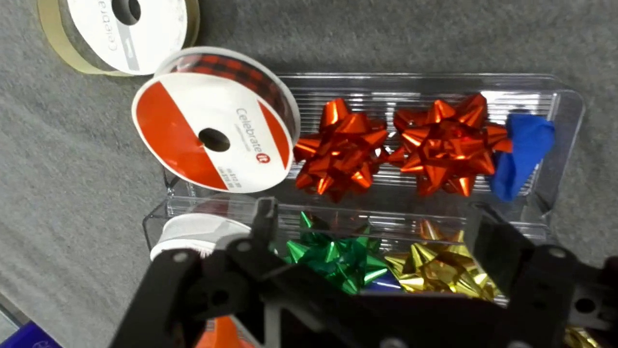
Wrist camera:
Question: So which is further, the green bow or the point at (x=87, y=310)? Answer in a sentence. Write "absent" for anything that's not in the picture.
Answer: That's the point at (x=87, y=310).

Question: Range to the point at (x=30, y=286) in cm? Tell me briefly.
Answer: About 39.7 cm from the camera.

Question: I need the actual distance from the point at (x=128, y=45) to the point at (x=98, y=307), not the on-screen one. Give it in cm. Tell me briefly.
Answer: 30.2 cm

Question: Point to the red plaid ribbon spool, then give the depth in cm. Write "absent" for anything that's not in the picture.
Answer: (x=217, y=121), 20.1 cm

